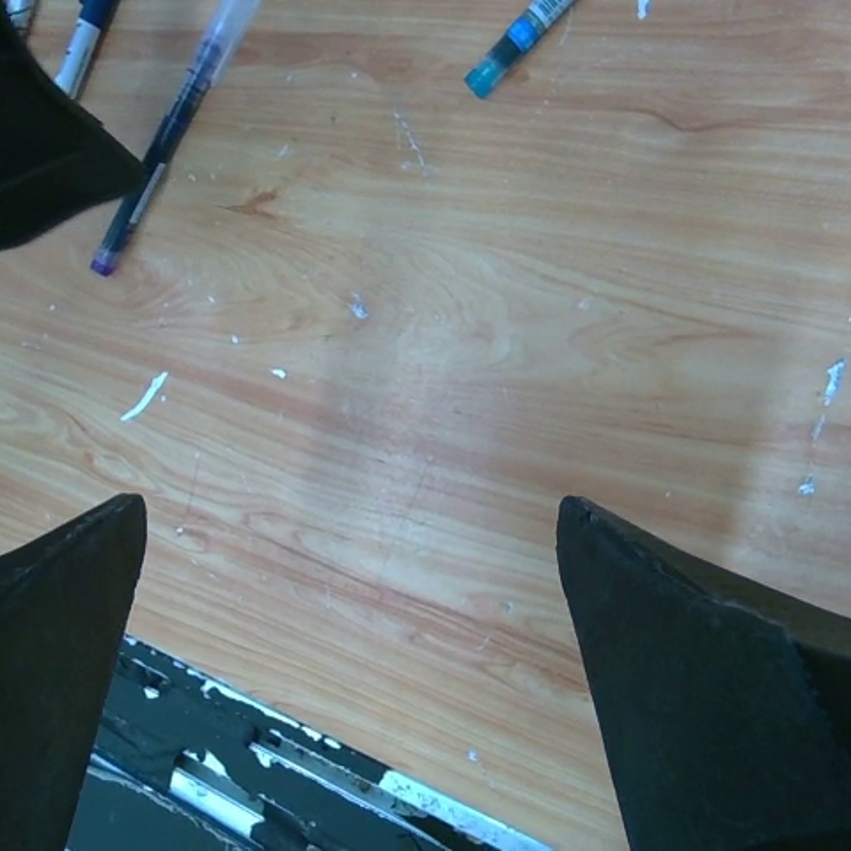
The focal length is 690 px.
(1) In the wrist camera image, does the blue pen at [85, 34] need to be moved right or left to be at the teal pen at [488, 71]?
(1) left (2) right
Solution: 2
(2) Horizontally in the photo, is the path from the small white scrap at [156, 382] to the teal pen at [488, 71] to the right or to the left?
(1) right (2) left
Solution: 1
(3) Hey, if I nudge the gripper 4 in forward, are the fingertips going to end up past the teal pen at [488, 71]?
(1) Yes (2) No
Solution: 2
